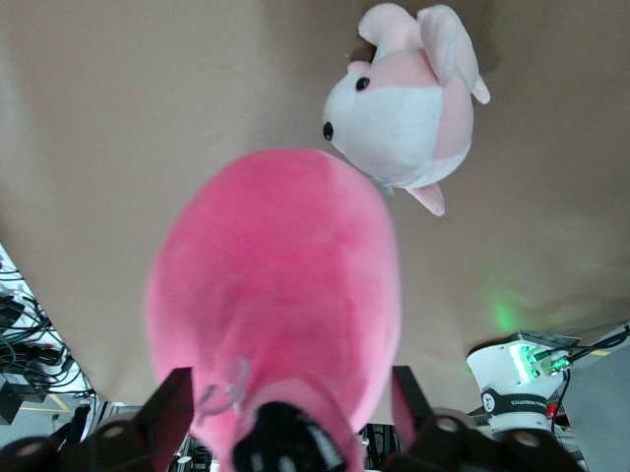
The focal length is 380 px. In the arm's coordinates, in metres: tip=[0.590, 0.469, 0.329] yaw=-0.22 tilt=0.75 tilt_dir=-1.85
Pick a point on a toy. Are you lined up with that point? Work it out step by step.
Toy: pixel (281, 295)
Going straight down, the gripper lands at: (318, 48)
Error right in the image ≈ -0.008 m
Error up in the image ≈ 0.009 m (measured parallel to the ground, though from here the point appears below the landing spot)
Image right, in the arm's axes = (cos(yaw), sin(yaw)) = (cos(-0.22), sin(-0.22)) = (0.976, -0.218)
Image up, in the arm's axes = (-sin(yaw), cos(yaw)) = (0.218, 0.976)
Move = error right * image right + error up * image up = -0.008 * (0.976, -0.218) + 0.009 * (0.218, 0.976) = (-0.006, 0.011) m
New position = tip + move = (0.590, 0.469) + (-0.006, 0.011) = (0.584, 0.480) m
Distance to move = sqrt((-0.006)^2 + 0.011^2) = 0.013 m
Lined up (within 0.02 m)? 0.013 < 0.02, so yes
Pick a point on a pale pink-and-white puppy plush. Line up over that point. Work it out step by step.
Pale pink-and-white puppy plush: pixel (409, 109)
Going straight down, the gripper lands at: (318, 48)
Error right in the image ≈ 0.065 m
Error up in the image ≈ 0.032 m (measured parallel to the ground, though from here the point appears below the landing spot)
Image right, in the arm's axes = (cos(yaw), sin(yaw)) = (cos(-0.22), sin(-0.22)) = (0.976, -0.218)
Image up, in the arm's axes = (-sin(yaw), cos(yaw)) = (0.218, 0.976)
Move = error right * image right + error up * image up = 0.065 * (0.976, -0.218) + 0.032 * (0.218, 0.976) = (0.070, 0.017) m
New position = tip + move = (0.590, 0.469) + (0.070, 0.017) = (0.660, 0.486) m
Distance to move = sqrt(0.070^2 + 0.017^2) = 0.072 m
Lined up to begin with (within 0.02 m)? 0.072 >= 0.02, so no
